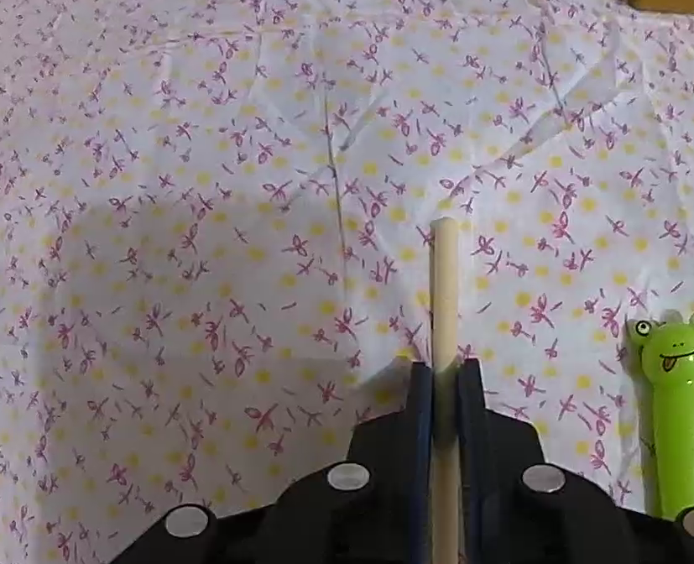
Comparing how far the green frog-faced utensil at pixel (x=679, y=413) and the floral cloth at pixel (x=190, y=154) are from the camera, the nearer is the green frog-faced utensil.
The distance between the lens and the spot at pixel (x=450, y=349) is 12.8 cm.
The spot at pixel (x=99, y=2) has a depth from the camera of 20.9 cm.
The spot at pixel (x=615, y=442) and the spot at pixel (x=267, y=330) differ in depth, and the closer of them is the spot at pixel (x=615, y=442).
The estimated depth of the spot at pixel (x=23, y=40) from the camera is 21.1 cm.
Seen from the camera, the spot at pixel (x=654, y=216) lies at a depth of 13.4 cm.
